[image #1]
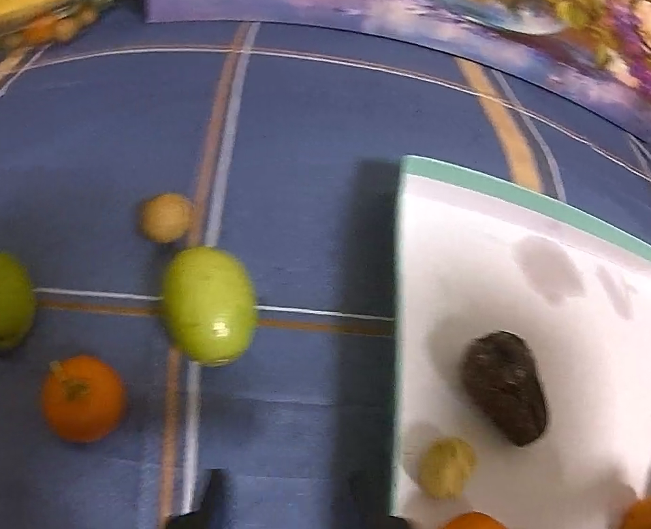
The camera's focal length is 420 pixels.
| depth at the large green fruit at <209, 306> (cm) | 16 |
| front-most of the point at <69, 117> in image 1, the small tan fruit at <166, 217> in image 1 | small tan fruit at <166, 217> in image 1 |
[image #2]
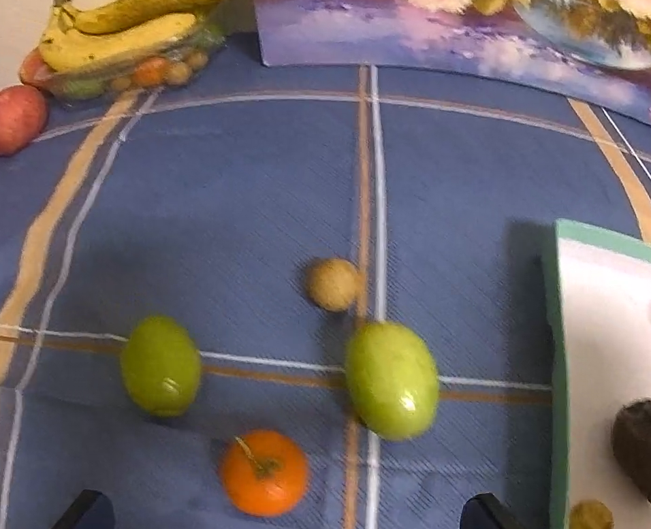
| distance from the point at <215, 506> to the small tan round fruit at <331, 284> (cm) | 12 |
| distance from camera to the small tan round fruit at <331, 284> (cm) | 20 |
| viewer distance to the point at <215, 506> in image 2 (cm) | 16 |
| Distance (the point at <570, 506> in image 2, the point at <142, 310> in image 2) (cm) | 25 |
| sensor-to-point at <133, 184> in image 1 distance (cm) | 22 |
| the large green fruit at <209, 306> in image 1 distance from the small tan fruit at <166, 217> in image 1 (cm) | 6 |
